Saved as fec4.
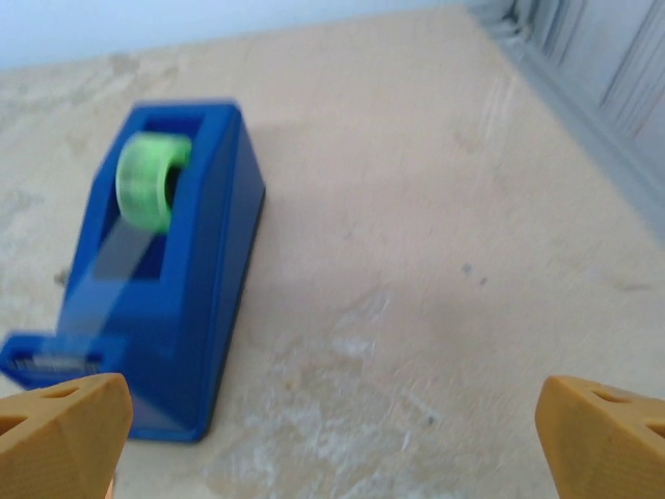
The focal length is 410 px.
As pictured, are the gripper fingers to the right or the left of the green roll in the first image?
right
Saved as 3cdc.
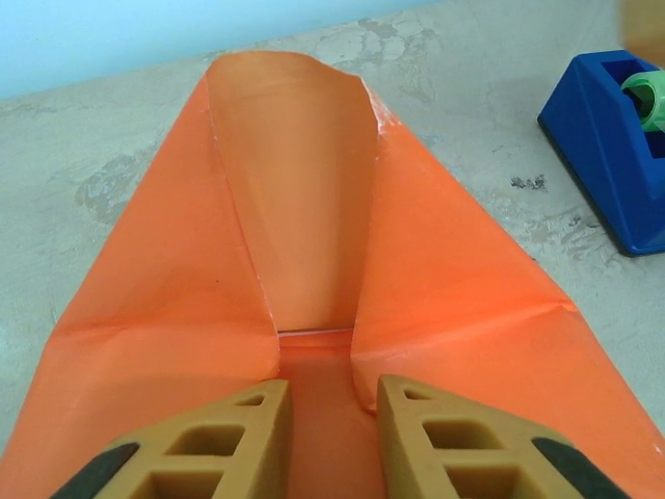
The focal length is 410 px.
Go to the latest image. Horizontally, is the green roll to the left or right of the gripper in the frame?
right
